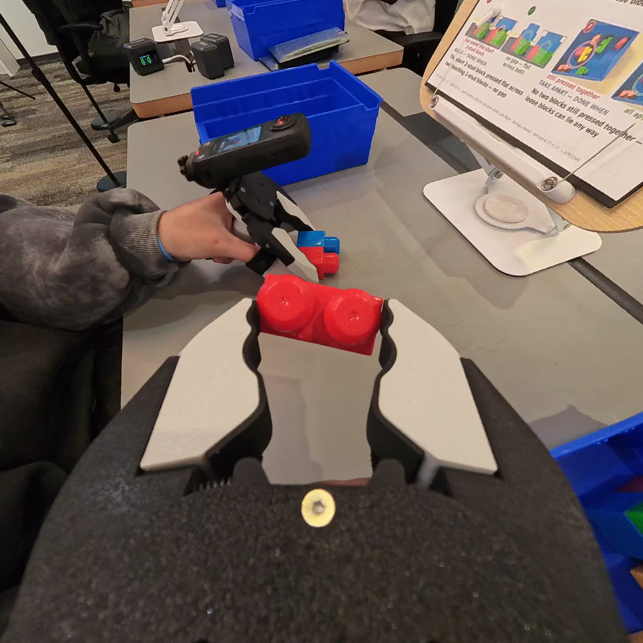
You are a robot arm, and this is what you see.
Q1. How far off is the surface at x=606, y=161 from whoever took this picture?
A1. about 224 millimeters

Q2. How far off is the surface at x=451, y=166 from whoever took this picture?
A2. about 497 millimeters

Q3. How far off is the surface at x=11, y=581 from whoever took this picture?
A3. about 240 millimeters

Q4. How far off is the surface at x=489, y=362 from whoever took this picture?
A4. about 296 millimeters

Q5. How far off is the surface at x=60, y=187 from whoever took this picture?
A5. about 1835 millimeters

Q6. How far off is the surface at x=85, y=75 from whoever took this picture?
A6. about 1731 millimeters

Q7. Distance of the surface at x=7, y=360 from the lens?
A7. about 280 millimeters

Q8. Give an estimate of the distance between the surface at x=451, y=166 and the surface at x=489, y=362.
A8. about 390 millimeters

